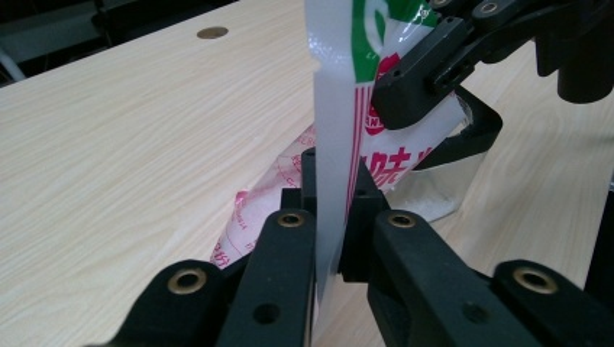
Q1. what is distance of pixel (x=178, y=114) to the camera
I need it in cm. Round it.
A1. 34

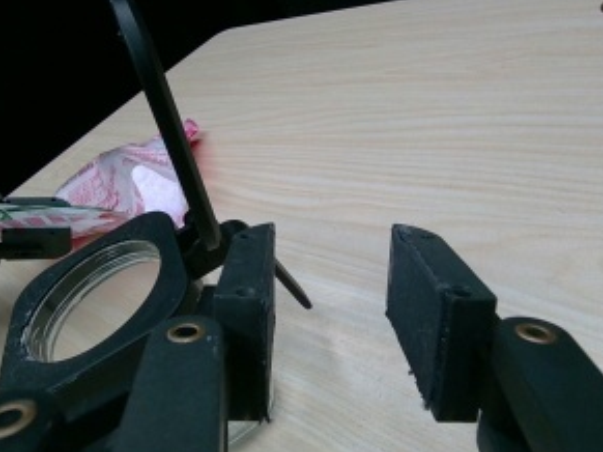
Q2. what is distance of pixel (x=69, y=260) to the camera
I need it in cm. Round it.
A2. 19

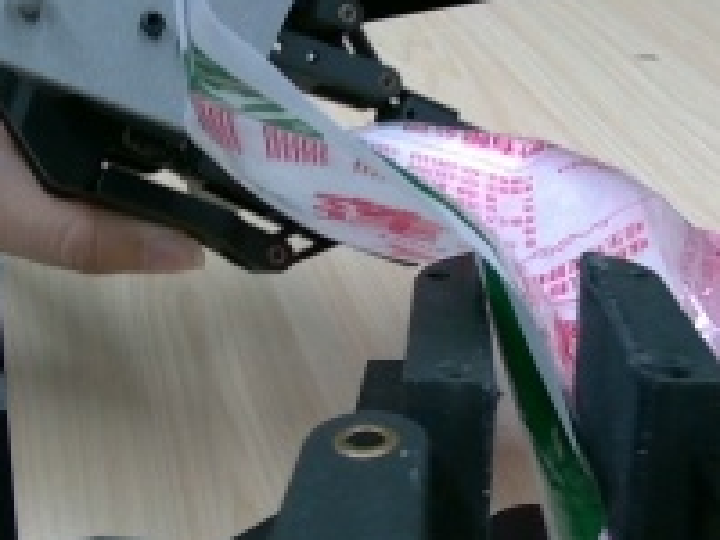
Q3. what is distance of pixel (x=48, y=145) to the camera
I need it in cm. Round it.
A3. 19

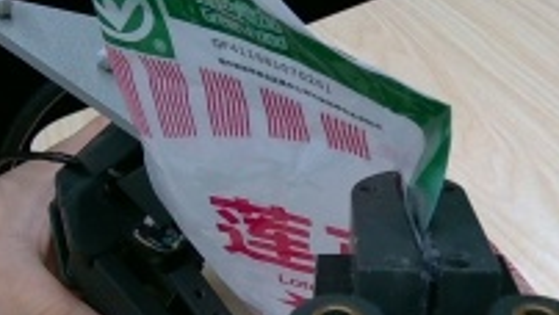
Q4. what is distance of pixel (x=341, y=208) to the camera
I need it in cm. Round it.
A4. 13

